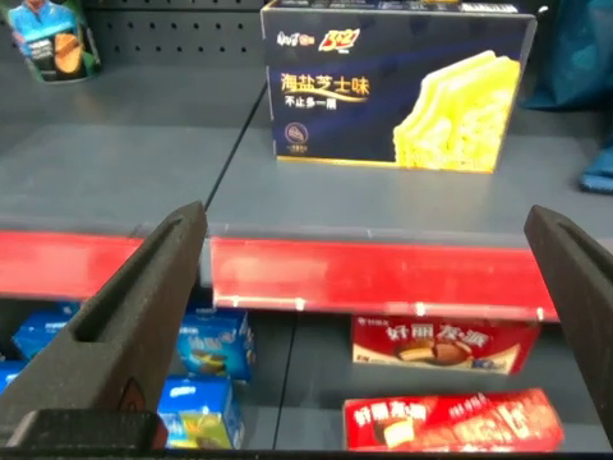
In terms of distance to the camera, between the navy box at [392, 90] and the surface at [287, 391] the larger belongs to the surface at [287, 391].
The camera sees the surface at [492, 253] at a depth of 24.7 centimeters.
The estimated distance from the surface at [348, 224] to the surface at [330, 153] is 8.8 centimeters.
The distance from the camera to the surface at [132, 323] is 8.2 centimeters.
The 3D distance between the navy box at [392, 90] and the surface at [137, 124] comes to 23.4 centimeters.
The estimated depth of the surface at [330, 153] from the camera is 33.8 centimeters.
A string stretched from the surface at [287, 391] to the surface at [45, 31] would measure 53.6 centimeters.
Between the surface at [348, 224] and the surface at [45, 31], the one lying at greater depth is the surface at [45, 31].
